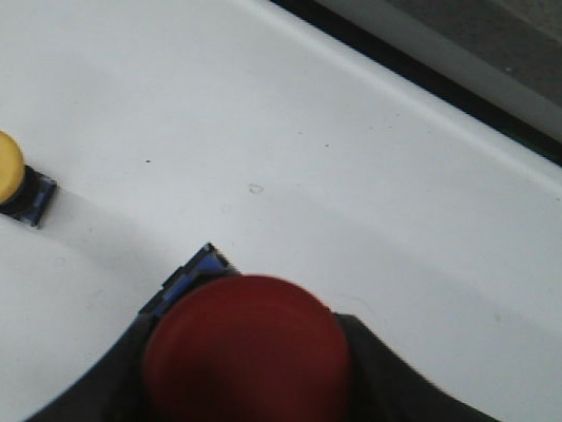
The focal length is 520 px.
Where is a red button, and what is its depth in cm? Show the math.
Pixel: (246, 368)
Edges: (144, 385), (349, 385)
Apparent span = 349 - 144 = 205 px
Actual span ≈ 3.8 cm
Distance = focal length · actual span / apparent span = 520 · 3.8 / 205 = 9.6 cm
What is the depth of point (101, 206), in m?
0.313
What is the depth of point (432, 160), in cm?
34.8
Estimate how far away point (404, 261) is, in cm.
33.6
